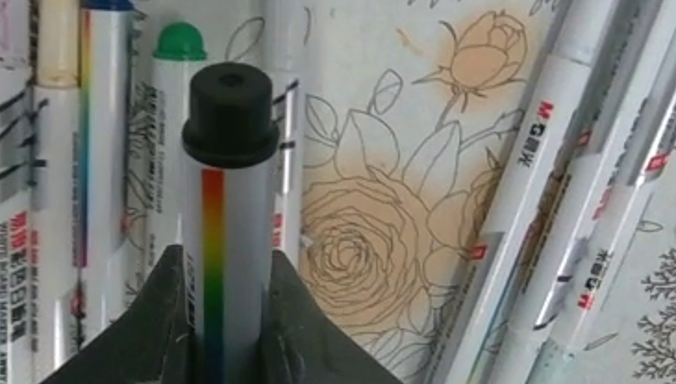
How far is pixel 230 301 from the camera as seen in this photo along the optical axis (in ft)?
0.34

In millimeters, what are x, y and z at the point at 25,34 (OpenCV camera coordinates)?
(-65, -33, 158)

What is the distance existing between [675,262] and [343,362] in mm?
147

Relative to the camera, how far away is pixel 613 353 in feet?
0.71

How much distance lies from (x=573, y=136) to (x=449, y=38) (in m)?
0.04

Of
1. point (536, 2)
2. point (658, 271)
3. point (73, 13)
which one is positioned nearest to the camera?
point (73, 13)

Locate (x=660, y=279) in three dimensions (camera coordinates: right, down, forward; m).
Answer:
(0.080, 0.022, 0.213)

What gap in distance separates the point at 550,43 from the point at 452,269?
5.8 cm

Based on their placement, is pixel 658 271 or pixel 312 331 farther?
pixel 658 271

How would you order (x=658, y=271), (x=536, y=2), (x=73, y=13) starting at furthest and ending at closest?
(x=658, y=271), (x=536, y=2), (x=73, y=13)

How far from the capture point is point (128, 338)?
0.10 m

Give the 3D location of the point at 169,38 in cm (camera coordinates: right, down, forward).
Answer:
(-3.6, -3.2, 16.5)

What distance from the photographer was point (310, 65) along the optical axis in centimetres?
18.0

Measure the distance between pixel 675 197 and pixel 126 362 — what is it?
16.0 cm

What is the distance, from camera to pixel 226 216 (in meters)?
0.10

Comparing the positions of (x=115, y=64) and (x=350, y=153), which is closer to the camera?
(x=115, y=64)

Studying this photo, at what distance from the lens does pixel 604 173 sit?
19.3 cm

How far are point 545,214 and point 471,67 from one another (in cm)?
4.0

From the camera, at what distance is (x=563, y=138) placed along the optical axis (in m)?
0.19

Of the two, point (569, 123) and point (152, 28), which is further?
point (569, 123)

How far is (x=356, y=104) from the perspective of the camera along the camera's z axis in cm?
18.5

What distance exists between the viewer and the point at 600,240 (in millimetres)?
199

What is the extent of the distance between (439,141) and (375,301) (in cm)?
4.2
